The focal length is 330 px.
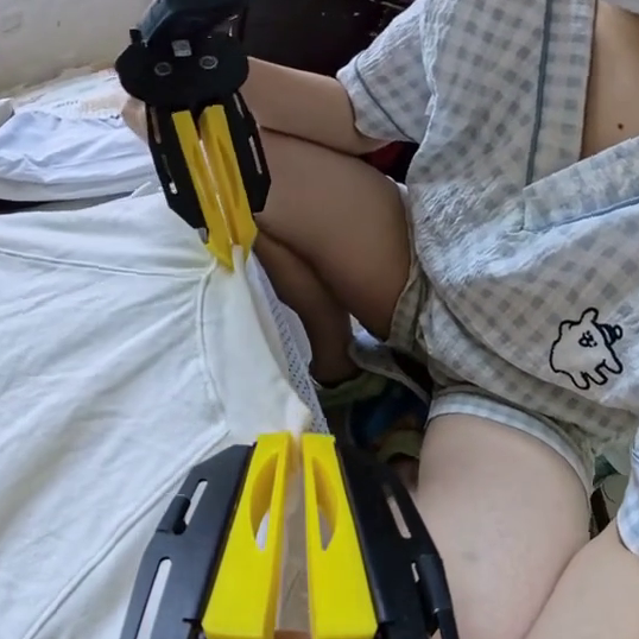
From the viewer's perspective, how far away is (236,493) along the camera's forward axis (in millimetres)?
82

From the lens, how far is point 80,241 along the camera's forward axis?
269 millimetres

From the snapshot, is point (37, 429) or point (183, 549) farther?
point (37, 429)

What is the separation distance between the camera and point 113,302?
9.22 inches

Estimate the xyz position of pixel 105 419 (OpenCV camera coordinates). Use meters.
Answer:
(-0.136, 0.055, 0.177)

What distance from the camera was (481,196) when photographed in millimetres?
273

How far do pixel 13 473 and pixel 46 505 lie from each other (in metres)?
0.034

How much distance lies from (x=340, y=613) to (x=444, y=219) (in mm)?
325

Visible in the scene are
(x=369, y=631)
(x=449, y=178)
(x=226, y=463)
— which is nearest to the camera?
(x=369, y=631)

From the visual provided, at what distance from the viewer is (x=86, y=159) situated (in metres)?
0.373

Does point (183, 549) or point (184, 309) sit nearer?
point (183, 549)

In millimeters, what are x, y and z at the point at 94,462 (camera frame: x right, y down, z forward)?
(-136, 77, 158)

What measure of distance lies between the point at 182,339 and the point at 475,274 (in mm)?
239

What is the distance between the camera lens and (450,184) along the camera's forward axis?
11.66 inches

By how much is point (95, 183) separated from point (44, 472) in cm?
31.7

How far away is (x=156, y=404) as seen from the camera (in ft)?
0.633

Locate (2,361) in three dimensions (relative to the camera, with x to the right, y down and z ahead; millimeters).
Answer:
(-234, 10, 180)

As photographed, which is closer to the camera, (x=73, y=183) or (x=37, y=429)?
(x=37, y=429)

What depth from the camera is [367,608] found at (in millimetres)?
50

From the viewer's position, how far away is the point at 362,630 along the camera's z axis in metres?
0.045

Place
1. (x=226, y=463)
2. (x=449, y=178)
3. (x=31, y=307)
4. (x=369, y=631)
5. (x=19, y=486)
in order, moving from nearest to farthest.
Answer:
(x=369, y=631) < (x=226, y=463) < (x=19, y=486) < (x=31, y=307) < (x=449, y=178)

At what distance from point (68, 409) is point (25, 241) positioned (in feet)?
0.632

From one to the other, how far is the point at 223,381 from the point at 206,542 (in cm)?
15.4
